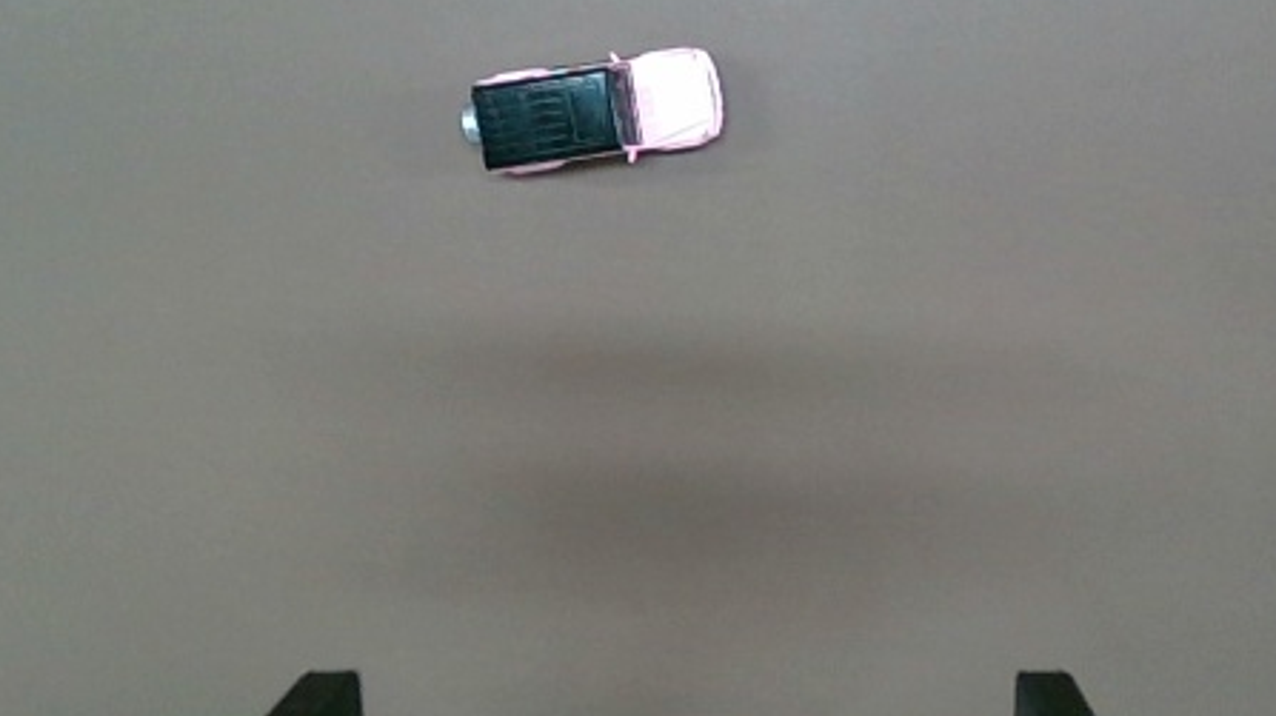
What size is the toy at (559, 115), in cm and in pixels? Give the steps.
Real size: about 13.3 cm
Opposite edges: (463, 128), (721, 95)
Apparent size = sqrt((721 - 463)^2 + (128 - 95)^2) = 260 px
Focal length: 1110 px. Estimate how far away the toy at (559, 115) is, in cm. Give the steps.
Depth = focal length * real size / apparent size = 1110 * 13.3 / 260 = 56.8 cm
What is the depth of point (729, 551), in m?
0.64
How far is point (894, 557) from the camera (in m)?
0.64
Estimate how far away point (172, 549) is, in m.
0.64
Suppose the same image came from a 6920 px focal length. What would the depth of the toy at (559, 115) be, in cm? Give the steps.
Depth = focal length * real size / apparent size = 6920 * 13.3 / 260 = 354.0 cm
